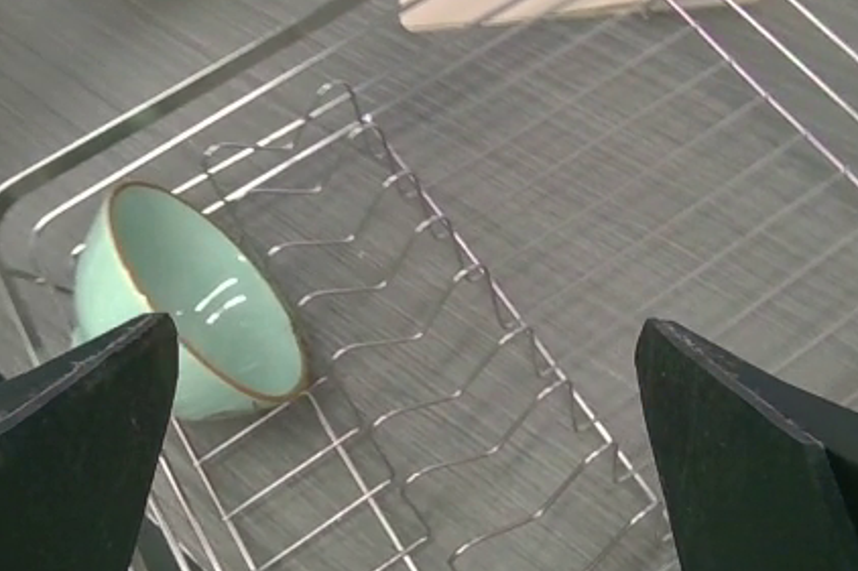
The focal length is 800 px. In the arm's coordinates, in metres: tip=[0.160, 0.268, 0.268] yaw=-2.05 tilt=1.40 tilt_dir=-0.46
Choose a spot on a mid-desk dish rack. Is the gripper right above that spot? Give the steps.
Mid-desk dish rack: at (470, 216)
Spot straight below the gripper: (468, 559)
Gap right in the picture ≈ 0.006 m
Gap up in the picture ≈ 0.184 m
Picture right, in the arm's axes = (cos(yaw), sin(yaw)) = (cos(-2.05), sin(-2.05)) = (-0.461, -0.887)
Picture up, in the arm's axes = (-sin(yaw), cos(yaw)) = (0.887, -0.461)
Move = gap right × picture right + gap up × picture up = 0.006 × (-0.461, -0.887) + 0.184 × (0.887, -0.461) = (0.160, -0.090) m
New position = tip + move = (0.160, 0.268) + (0.160, -0.090) = (0.320, 0.178) m
Length of the move = √(0.160² + (-0.090)²) = 0.184 m
Lined up (within 0.02 m)? 0.184 ≥ 0.02, so no
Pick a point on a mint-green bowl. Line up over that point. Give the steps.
Mint-green bowl: at (155, 257)
Spot straight below the gripper: (468, 559)
Gap right in the picture ≈ -0.138 m
Gap up in the picture ≈ 0.120 m
Picture right, in the arm's axes = (cos(yaw), sin(yaw)) = (cos(-2.05), sin(-2.05)) = (-0.461, -0.887)
Picture up, in the arm's axes = (-sin(yaw), cos(yaw)) = (0.887, -0.461)
Move = gap right × picture right + gap up × picture up = -0.138 × (-0.461, -0.887) + 0.120 × (0.887, -0.461) = (0.170, 0.067) m
New position = tip + move = (0.160, 0.268) + (0.170, 0.067) = (0.330, 0.335) m
Length of the move = √(0.170² + 0.067²) = 0.183 m
Lined up to begin with (within 0.02 m)? 0.183 ≥ 0.02, so no
